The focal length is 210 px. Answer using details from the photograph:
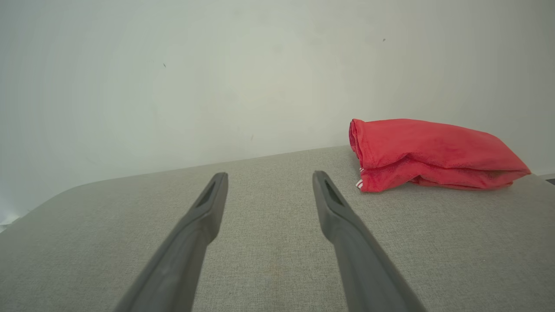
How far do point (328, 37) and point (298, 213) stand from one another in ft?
1.490

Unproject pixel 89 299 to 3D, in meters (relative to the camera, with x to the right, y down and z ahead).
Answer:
(-0.219, 0.169, 0.236)

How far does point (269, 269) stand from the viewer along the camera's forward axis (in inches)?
9.10

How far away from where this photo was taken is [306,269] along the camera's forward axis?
0.739 feet

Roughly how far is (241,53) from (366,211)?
19.20 inches

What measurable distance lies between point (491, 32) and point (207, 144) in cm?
81.7

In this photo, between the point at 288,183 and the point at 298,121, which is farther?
the point at 298,121

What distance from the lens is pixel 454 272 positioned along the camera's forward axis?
0.197m

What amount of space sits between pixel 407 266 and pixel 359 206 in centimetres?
9.1

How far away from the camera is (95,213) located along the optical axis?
39.3 cm

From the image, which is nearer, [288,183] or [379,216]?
[379,216]

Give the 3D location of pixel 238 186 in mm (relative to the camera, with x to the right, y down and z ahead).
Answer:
(-70, 57, 386)

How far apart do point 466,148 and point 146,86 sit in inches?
29.07

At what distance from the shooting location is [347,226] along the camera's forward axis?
7.8 cm

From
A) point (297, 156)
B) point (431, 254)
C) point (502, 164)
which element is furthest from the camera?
point (297, 156)

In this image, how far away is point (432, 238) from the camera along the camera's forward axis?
9.12 inches

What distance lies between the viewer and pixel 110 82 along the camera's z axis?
0.609m

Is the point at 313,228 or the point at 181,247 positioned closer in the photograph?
the point at 181,247

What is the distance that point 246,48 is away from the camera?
55.2cm

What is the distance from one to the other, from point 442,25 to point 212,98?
2.026 feet

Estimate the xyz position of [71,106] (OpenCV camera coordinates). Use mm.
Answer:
(-648, -152, 647)

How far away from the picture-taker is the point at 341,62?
552 millimetres

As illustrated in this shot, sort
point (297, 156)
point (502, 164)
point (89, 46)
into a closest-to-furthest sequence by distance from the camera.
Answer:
point (502, 164) → point (297, 156) → point (89, 46)
